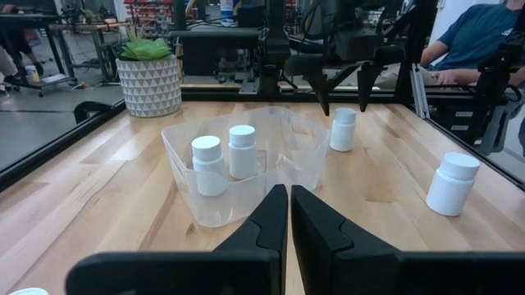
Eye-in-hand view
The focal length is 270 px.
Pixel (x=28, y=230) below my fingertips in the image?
Yes.
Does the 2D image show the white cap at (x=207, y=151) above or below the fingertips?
In the 2D image, the white cap at (x=207, y=151) is above the fingertips.
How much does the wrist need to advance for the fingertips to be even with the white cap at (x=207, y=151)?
Depth-wise, along the approach, the white cap at (x=207, y=151) lies in front of the fingers by 20.0 centimeters.
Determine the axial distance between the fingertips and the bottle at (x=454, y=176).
The bottle at (x=454, y=176) lies ahead of the gripper tips, along the gripper axis, by 18.4 centimeters.
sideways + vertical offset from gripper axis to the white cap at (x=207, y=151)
The alignment correction needed for the white cap at (x=207, y=151) in the gripper's frame is 7.9 centimeters left and 5.3 centimeters down.
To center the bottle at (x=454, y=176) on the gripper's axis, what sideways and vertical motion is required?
Aligning the claw with the bottle at (x=454, y=176) in gripper coordinates takes 21.2 centimeters right and 7.9 centimeters down.
